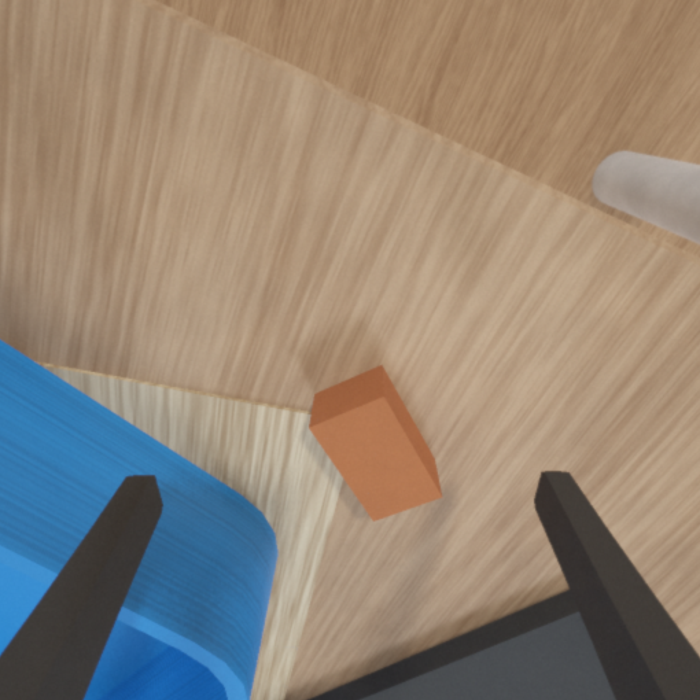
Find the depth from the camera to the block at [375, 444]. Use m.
0.15
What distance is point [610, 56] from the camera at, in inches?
29
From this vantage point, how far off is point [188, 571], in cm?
15
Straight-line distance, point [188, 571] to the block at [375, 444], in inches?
3
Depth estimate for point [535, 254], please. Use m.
0.14
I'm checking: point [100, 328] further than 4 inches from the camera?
Yes.
